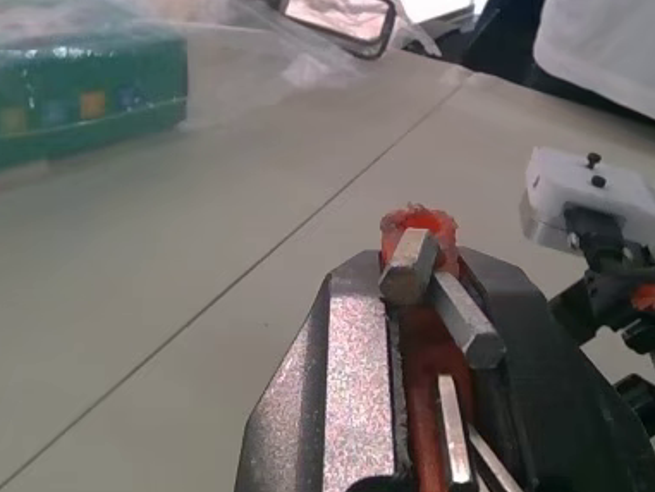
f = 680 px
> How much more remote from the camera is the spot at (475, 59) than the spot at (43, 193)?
That's about 37.4 centimetres.
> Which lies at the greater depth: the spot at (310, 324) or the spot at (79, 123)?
the spot at (79, 123)
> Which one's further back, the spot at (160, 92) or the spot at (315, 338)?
Probably the spot at (160, 92).
